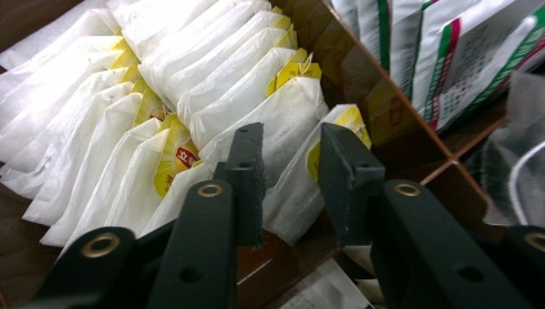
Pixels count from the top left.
**What is the distance between the camera and pixel (500, 110) (cm)? Return JSON.**
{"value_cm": 9.6}

**What's the depth of pixel (28, 65) in this frame (cm)? Return JSON.**
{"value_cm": 9.8}

**Pixel (131, 67): more than 8 cm from the lens or not? Return JSON.**
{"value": true}

**am i right that pixel (465, 182) is further from camera than pixel (144, 104)
Return JSON.**
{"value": false}

**How far from the camera would you say pixel (37, 242) is (cm)? Return JSON.**
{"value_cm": 9.0}

**Are the camera and pixel (3, 94) separated by more than 20 cm? Return JSON.**
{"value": false}

**How far apart, point to point, are pixel (28, 65) and pixel (465, 182) (cm)? Return JSON.**
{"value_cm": 15.1}

**Distance of pixel (144, 104) relative to pixel (3, 94) (cm)? Return JSON.**
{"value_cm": 4.5}

